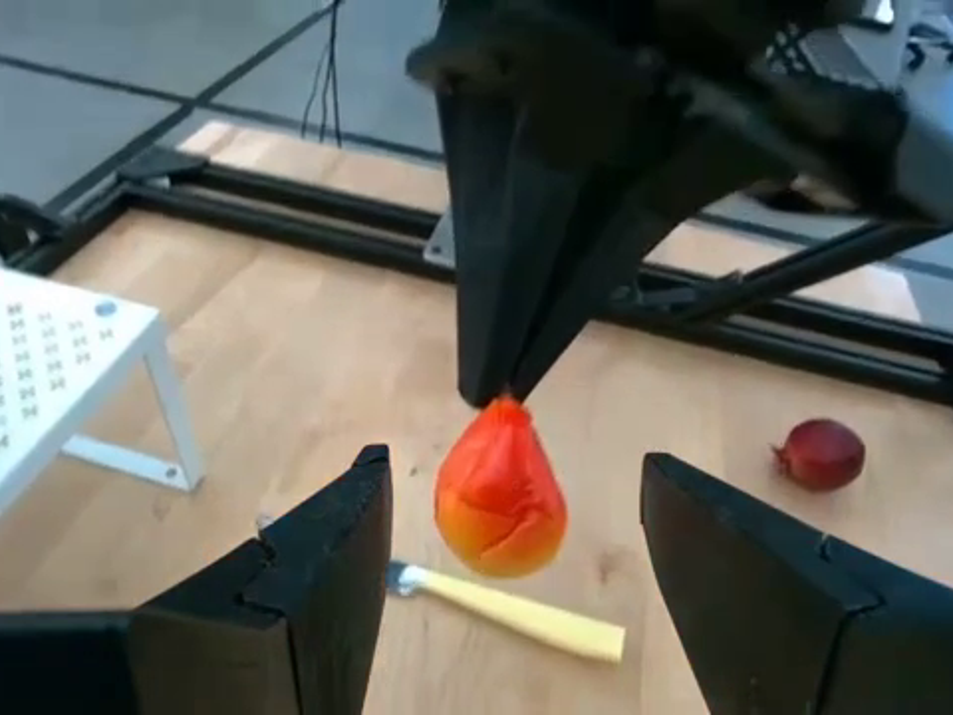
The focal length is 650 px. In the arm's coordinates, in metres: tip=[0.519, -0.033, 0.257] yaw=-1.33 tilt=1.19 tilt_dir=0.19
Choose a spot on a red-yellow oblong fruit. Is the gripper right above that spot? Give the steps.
Red-yellow oblong fruit: at (499, 497)
Spot straight below the gripper: (493, 545)
Offset right in the picture ≈ 0.001 m
Offset up in the picture ≈ 0.007 m
Picture right, in the arm's axes = (cos(yaw), sin(yaw)) = (cos(-1.33), sin(-1.33)) = (0.238, -0.971)
Picture up, in the arm's axes = (-sin(yaw), cos(yaw)) = (0.971, 0.238)
Move = offset right × picture right + offset up × picture up = 0.001 × (0.238, -0.971) + 0.007 × (0.971, 0.238) = (0.007, 0.001) m
New position = tip + move = (0.519, -0.033) + (0.007, 0.001) = (0.526, -0.032) m
Distance to move = √(0.007² + 0.001²) = 0.007 m
Lined up (within 0.02 m)? 0.007 < 0.02, so yes
